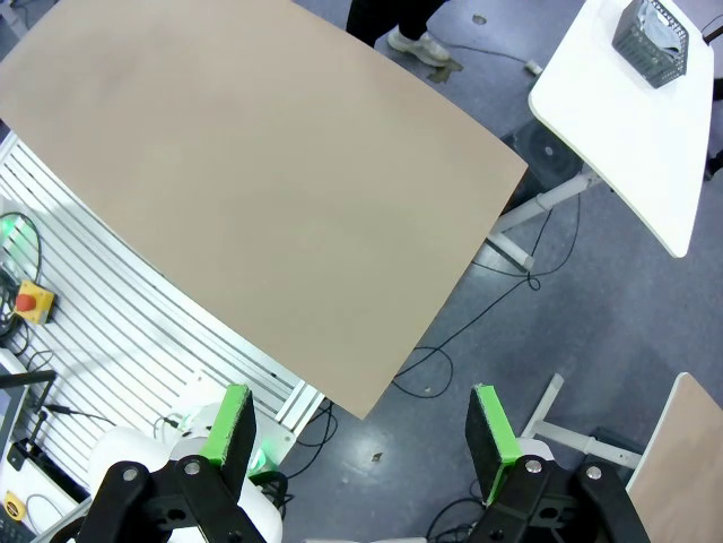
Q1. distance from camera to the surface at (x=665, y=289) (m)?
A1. 1.85

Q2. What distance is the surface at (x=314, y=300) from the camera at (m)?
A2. 0.68

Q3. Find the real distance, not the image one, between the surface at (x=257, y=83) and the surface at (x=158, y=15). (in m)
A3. 0.33

